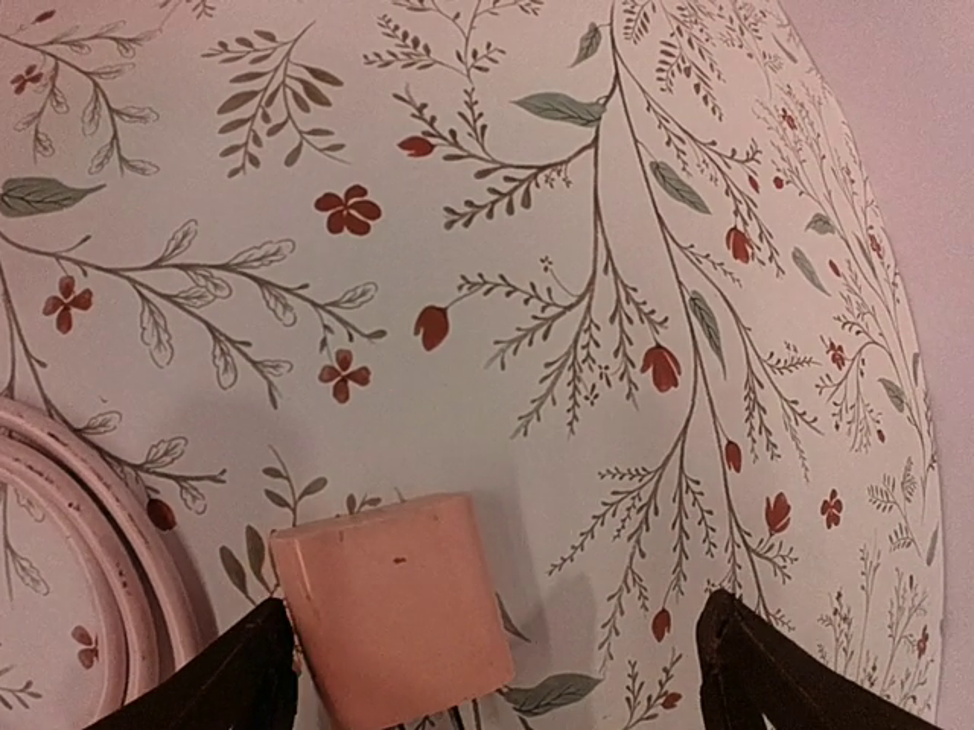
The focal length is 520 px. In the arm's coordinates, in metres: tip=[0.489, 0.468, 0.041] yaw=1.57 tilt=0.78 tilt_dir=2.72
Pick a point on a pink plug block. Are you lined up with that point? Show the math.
Pink plug block: pixel (390, 599)
Spot straight below the gripper: (492, 627)
Offset right in the image ≈ -0.020 m
Offset up in the image ≈ 0.008 m
Image right, in the arm's axes = (cos(yaw), sin(yaw)) = (cos(1.57), sin(1.57)) = (0.001, 1.000)
Image up, in the arm's axes = (-sin(yaw), cos(yaw)) = (-1.000, 0.001)
Move = offset right × image right + offset up × image up = -0.020 × (0.001, 1.000) + 0.008 × (-1.000, 0.001) = (-0.008, -0.020) m
Goal = tip + move = (0.489, 0.468) + (-0.008, -0.020) = (0.481, 0.448) m
Length of the move = √((-0.008)² + (-0.020)²) = 0.022 m
Lined up (within 0.02 m)? 0.022 ≥ 0.02, so no
